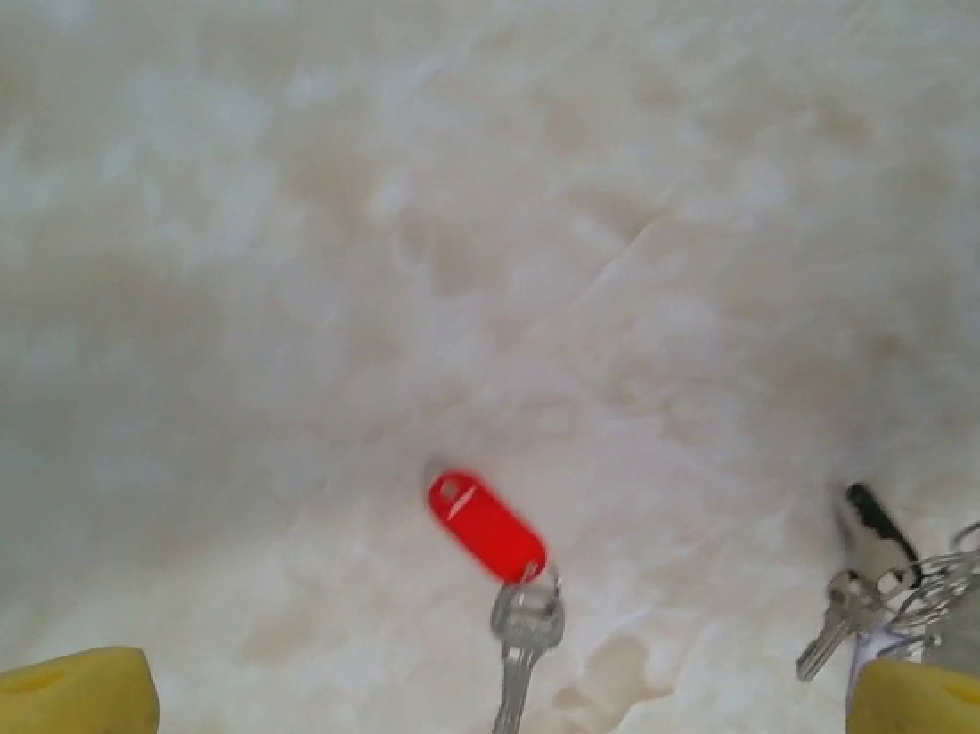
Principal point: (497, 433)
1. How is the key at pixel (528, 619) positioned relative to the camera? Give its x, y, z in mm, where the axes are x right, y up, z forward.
(11, -64, 243)
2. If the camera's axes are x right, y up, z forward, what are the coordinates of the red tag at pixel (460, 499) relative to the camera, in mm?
(-13, -23, 241)
